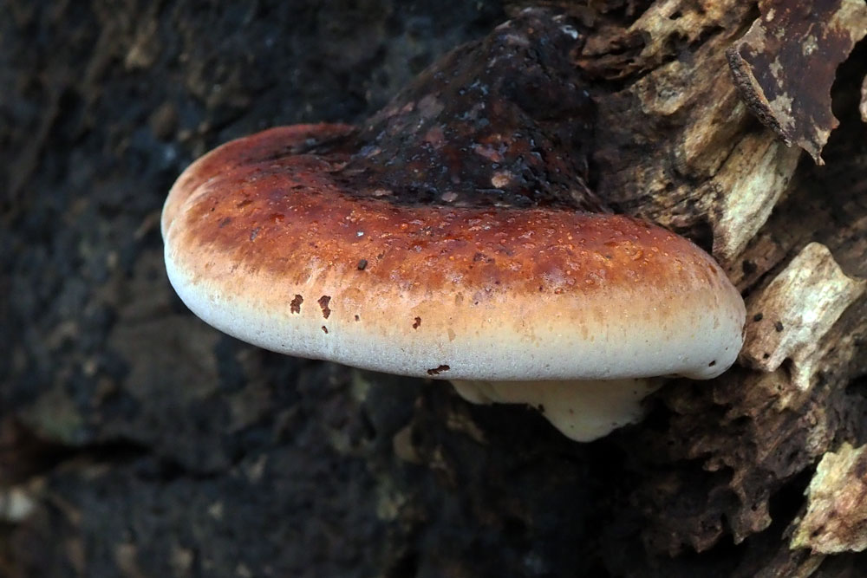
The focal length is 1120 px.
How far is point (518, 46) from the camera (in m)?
0.28
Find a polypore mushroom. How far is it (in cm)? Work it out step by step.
Pixel: (453, 244)
Endpoints: (171, 192), (743, 305)
Span in the image = √((743 - 171)² + (305 - 192)²) = 583 px
Real span ≈ 12.5 cm
Depth = focal length · real span / span in the image = 1120 · 12.5 / 583 = 24.0 cm
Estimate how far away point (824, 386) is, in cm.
27.8
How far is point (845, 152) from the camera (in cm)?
29.1
